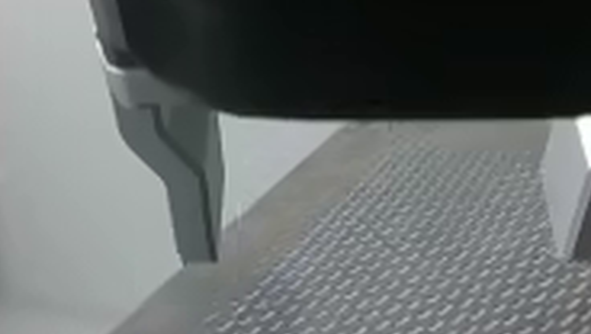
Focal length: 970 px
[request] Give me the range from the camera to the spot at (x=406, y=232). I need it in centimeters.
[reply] 68.2
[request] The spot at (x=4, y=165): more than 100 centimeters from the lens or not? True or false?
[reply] true
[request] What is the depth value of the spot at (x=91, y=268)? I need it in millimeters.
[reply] 1886
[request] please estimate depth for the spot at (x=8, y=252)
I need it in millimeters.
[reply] 1963
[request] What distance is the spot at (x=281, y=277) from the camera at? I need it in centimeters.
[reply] 63.4
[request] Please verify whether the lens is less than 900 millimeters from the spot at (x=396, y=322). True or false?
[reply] true
